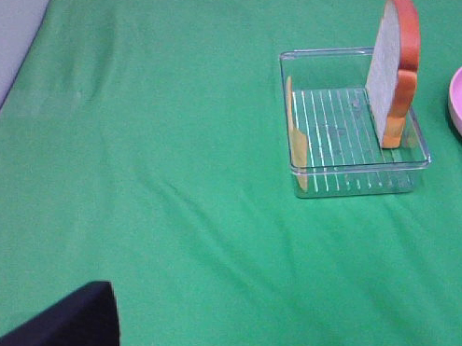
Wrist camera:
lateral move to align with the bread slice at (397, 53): Right: 10.3 cm.
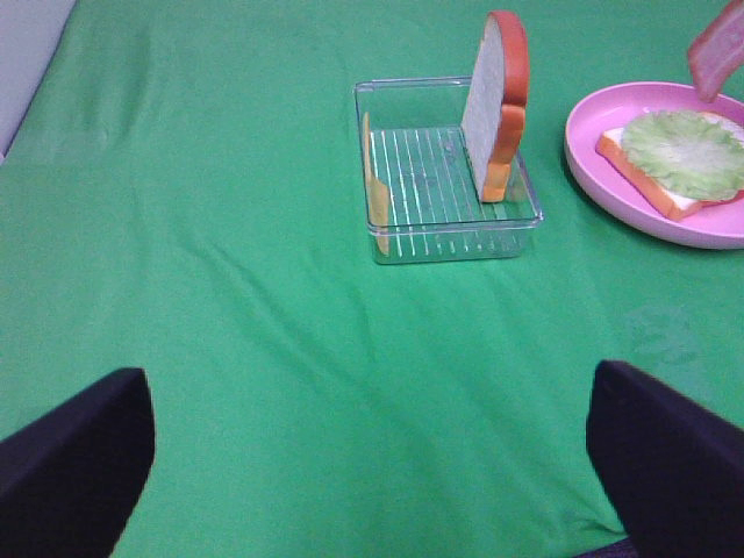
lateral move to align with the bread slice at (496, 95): Right: 10.3 cm.
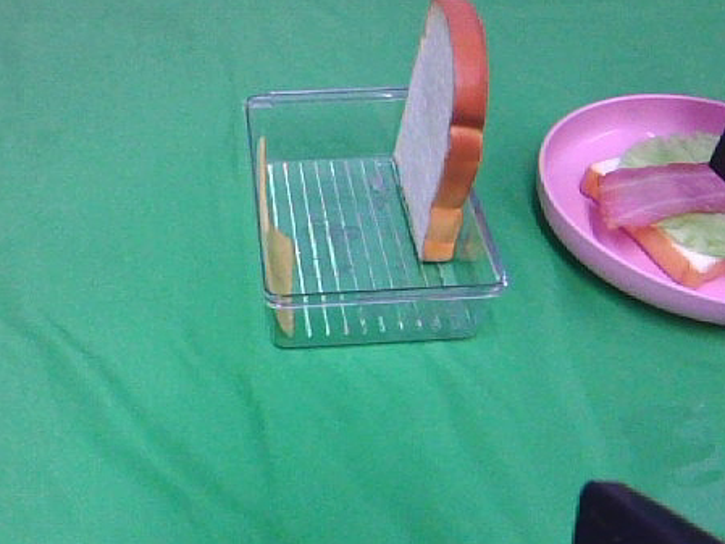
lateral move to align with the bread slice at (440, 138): Right: 10.3 cm.
